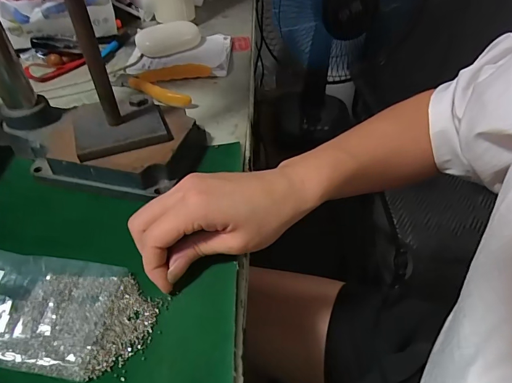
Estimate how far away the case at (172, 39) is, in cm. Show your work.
Edge pixels: (136, 46), (199, 30)
Physical span ~ 9.7 cm
Span in pixels = sqrt((199 - 136)**2 + (46 - 30)**2) = 65 px
Focal length ~ 360 px
Distance = focal length * physical span / span in pixels = 360 * 9.7 / 65 = 53.7 cm
